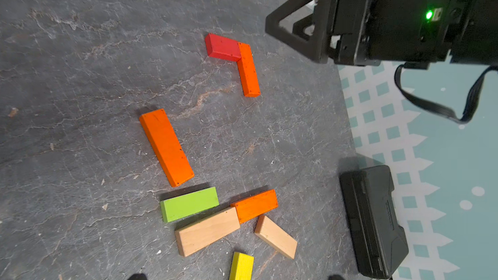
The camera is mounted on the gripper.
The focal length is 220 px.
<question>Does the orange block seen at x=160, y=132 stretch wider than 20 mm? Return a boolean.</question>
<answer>true</answer>
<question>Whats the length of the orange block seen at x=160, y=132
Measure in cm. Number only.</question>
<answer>9</answer>
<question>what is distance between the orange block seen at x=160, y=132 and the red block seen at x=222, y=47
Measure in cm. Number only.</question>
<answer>18</answer>
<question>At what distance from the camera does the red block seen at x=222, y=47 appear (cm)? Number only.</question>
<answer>36</answer>
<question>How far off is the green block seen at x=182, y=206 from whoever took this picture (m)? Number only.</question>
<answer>0.27</answer>
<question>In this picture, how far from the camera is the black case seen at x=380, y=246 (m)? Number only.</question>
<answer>0.50</answer>
